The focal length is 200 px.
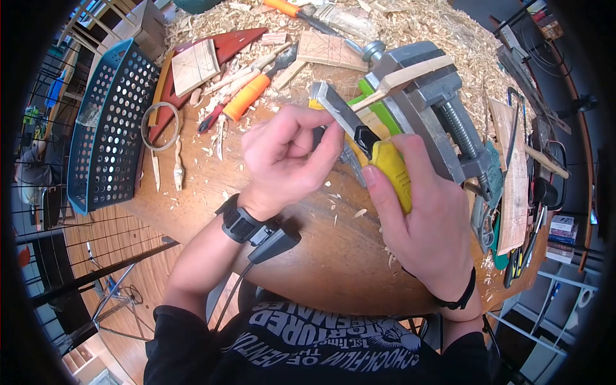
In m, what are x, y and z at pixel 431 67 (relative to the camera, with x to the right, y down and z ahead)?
(0.114, -0.121, 0.133)

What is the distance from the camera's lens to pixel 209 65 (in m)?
0.23

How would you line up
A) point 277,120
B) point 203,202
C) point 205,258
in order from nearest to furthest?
point 277,120, point 205,258, point 203,202

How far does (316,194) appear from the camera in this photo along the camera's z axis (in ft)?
0.87

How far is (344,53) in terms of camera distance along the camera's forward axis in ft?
0.78

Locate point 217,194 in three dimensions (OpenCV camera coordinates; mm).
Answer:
(-137, 1, 262)

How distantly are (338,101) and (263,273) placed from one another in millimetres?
247

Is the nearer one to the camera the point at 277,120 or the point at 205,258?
the point at 277,120

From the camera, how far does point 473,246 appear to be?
273 mm

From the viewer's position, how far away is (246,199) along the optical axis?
0.661 ft

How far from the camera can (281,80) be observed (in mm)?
243

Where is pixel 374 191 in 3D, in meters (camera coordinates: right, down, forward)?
(0.047, -0.002, 0.142)

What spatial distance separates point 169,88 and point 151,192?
0.18 meters

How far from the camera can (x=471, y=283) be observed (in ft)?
0.47

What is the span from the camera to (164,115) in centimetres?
23.9

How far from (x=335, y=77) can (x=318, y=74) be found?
0.085 ft

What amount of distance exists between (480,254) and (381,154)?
0.35 meters

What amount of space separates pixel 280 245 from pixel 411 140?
17.8 centimetres

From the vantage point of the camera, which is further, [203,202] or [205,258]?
[203,202]

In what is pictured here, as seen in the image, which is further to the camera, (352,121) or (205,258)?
(205,258)

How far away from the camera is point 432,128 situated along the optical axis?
6.33 inches

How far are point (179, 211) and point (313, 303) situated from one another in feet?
0.84

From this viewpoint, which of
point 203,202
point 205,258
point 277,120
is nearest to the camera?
point 277,120
